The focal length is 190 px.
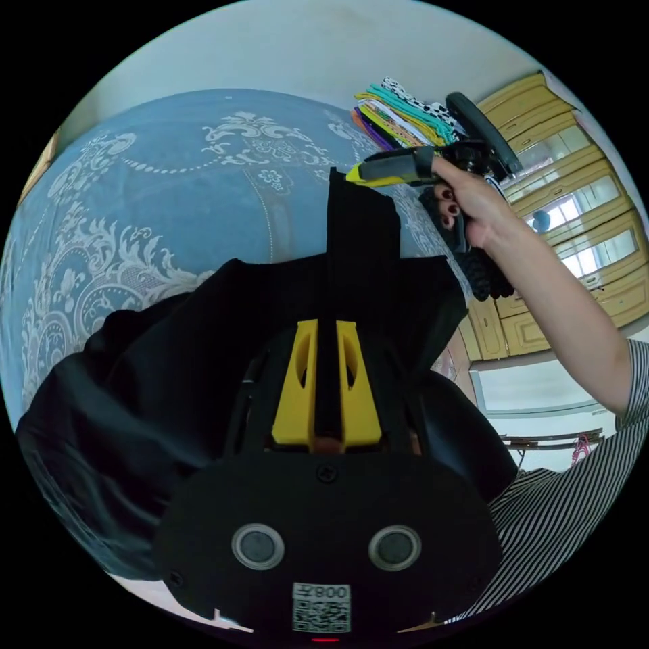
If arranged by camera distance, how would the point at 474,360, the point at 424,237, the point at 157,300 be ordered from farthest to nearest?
the point at 474,360 → the point at 424,237 → the point at 157,300

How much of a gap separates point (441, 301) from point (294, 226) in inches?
15.65

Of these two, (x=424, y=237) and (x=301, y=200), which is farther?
(x=424, y=237)

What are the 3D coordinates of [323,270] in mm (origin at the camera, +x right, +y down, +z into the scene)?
(-7, -97, 299)

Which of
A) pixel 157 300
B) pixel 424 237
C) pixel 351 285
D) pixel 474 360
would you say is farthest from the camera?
pixel 474 360

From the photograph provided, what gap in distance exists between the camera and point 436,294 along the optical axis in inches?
17.49

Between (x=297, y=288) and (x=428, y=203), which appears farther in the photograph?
(x=428, y=203)

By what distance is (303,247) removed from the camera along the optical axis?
0.317 m

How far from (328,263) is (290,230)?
0.318 feet

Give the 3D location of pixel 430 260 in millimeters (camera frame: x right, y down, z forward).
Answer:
(304, -206, 494)

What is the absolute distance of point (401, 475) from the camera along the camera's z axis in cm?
4.6

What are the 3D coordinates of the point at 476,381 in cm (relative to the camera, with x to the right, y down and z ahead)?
(190.8, 65.7, 194.2)

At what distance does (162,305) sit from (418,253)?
591mm

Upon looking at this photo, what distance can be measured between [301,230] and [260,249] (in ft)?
0.299

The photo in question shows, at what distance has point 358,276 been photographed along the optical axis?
328mm

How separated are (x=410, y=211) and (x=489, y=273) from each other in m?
0.399

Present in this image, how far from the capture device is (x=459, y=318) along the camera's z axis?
49.1 cm

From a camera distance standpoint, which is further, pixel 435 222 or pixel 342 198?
pixel 435 222

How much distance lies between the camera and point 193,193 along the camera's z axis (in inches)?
9.30

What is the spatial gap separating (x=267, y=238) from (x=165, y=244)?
16.7 centimetres

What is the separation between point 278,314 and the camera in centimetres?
24.7

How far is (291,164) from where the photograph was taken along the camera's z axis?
35.5 cm

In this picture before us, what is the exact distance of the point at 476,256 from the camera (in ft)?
1.877
